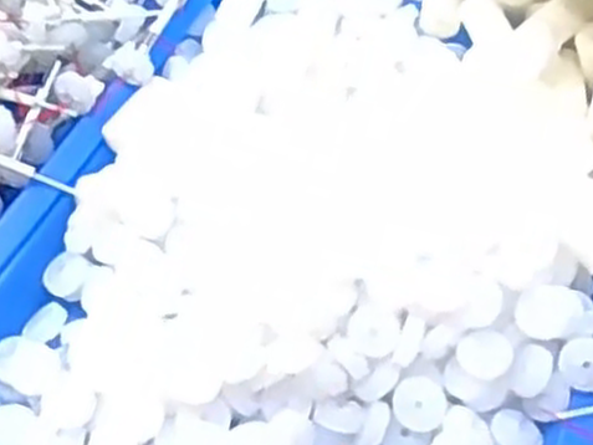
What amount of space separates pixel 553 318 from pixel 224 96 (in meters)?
0.188

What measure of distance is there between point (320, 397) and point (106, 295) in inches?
4.09

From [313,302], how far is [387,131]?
10.7 cm

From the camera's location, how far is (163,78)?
0.461m

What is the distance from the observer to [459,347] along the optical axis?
1.251 feet

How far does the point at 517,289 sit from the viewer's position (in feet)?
1.268

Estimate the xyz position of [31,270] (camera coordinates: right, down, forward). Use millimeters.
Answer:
(-118, 21, 422)

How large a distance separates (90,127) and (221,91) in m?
0.066

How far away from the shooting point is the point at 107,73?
17.93 inches

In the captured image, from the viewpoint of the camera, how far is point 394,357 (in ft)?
1.248

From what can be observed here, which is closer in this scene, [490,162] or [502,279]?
[502,279]

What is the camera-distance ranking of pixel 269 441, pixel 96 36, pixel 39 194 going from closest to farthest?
pixel 269 441
pixel 39 194
pixel 96 36

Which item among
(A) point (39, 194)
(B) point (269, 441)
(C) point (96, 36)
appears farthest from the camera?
(C) point (96, 36)

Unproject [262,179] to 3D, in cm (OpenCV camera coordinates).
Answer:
(-1.5, -2.0, 43.6)

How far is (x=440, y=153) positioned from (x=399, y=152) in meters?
0.019

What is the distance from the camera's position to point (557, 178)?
42.3 cm

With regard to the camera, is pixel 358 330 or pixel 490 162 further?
pixel 490 162

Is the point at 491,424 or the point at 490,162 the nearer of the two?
the point at 491,424

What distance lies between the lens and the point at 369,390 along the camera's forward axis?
15.26 inches

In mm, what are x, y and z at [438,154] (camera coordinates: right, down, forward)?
(66, -32, 442)

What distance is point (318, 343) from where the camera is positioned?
0.379 m

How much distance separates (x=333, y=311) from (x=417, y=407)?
1.98 inches

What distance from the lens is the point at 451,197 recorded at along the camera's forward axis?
428mm
